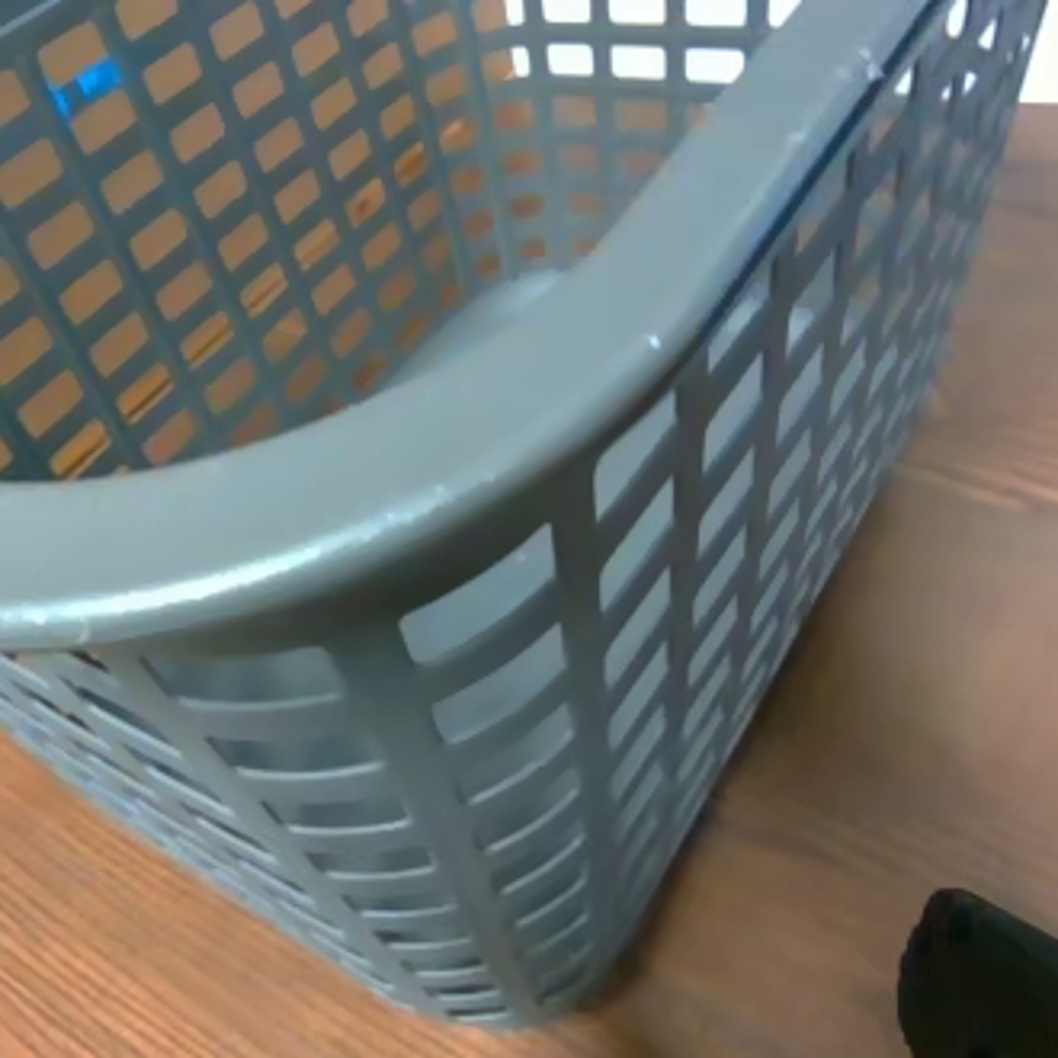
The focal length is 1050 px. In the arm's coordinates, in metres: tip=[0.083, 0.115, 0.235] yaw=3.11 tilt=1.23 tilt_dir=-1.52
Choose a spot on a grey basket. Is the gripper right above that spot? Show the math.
Grey basket: pixel (52, 238)
Going straight down, the gripper lands: below the picture
Error right in the picture ≈ -0.141 m
Error up in the picture ≈ 0.299 m
Picture right, in the arm's axes = (cos(yaw), sin(yaw)) = (cos(3.11), sin(3.11)) = (-1.000, 0.032)
Picture up, in the arm's axes = (-sin(yaw), cos(yaw)) = (-0.032, -1.000)
Move = error right × picture right + error up × picture up = -0.141 × (-1.000, 0.032) + 0.299 × (-0.032, -1.000) = (0.131, -0.304) m
New position = tip + move = (0.083, 0.115) + (0.131, -0.304) = (0.214, -0.189) m
Length of the move = √(0.131² + (-0.304)²) = 0.331 m
Lined up (within 0.02 m)? 0.331 ≥ 0.02, so no
